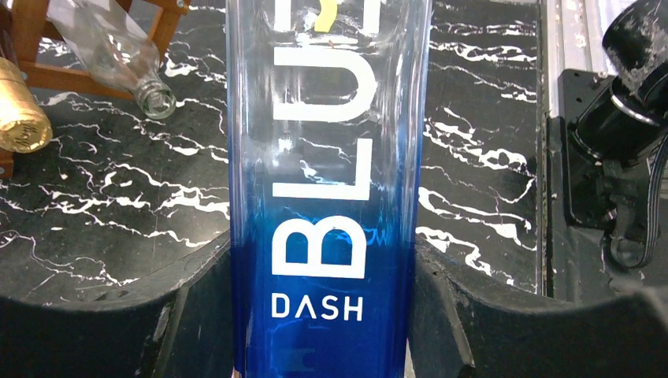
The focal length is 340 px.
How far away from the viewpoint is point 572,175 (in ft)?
1.024

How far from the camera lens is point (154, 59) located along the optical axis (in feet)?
1.049

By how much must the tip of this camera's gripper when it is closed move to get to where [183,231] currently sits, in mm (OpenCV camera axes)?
(-126, 17, 152)

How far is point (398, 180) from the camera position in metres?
0.099

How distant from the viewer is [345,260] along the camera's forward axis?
0.104 m

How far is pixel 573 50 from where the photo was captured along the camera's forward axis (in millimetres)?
408

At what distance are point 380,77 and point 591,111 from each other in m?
0.313

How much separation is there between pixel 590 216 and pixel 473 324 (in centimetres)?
29.5

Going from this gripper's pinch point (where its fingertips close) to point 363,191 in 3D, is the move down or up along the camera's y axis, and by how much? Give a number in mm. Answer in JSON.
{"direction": "up", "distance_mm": 18}

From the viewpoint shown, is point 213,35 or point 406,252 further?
point 213,35

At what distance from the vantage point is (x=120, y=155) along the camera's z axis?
348 mm

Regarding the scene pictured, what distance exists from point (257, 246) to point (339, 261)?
0.99 inches

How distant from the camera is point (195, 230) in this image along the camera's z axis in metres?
0.301

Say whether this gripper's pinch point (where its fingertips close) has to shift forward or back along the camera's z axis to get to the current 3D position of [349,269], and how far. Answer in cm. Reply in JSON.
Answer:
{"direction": "back", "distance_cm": 4.5}

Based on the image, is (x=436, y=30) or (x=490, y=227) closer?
(x=490, y=227)

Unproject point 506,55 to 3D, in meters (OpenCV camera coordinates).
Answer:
(0.215, -0.165, 0.407)

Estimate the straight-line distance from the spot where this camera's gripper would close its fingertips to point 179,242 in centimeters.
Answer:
19.6

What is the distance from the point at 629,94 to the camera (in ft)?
0.909

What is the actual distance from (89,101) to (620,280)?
551 millimetres

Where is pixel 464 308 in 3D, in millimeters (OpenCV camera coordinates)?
(31, 26, 76)

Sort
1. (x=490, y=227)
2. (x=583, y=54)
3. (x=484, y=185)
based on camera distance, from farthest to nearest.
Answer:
(x=583, y=54) > (x=484, y=185) > (x=490, y=227)

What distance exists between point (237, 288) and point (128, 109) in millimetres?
360

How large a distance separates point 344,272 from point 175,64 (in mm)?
410

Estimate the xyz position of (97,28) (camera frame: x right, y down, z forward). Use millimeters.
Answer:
(-208, -147, 303)

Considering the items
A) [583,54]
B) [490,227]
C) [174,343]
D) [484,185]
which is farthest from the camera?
[583,54]

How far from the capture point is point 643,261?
0.264m

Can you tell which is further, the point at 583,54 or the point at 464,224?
the point at 583,54
